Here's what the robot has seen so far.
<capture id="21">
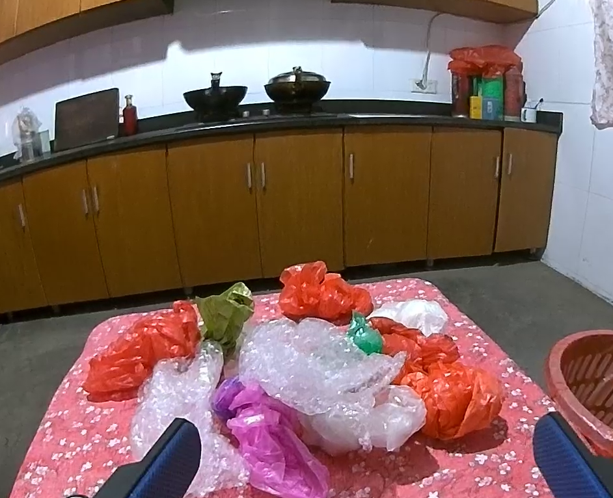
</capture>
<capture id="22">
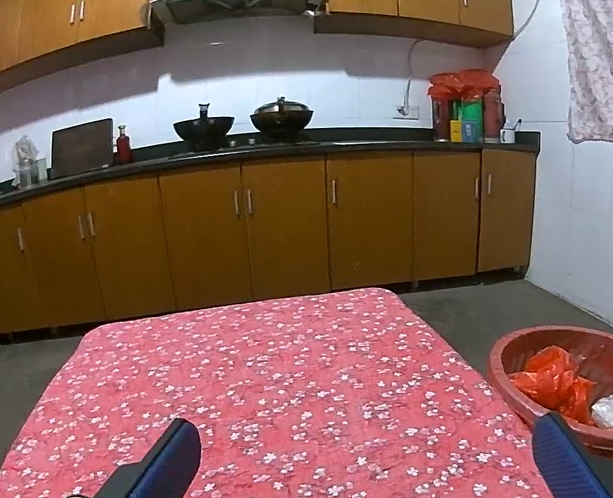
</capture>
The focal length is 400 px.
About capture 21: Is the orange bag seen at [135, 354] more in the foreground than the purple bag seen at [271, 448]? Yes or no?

no

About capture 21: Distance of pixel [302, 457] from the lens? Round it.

26 cm

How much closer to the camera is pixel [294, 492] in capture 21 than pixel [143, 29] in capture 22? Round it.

148 cm

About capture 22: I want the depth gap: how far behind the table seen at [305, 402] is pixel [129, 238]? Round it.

133 cm

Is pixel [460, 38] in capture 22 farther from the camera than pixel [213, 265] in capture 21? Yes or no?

yes

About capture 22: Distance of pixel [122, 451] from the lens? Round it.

33 cm

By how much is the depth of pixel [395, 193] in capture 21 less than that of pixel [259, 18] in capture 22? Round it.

29 cm

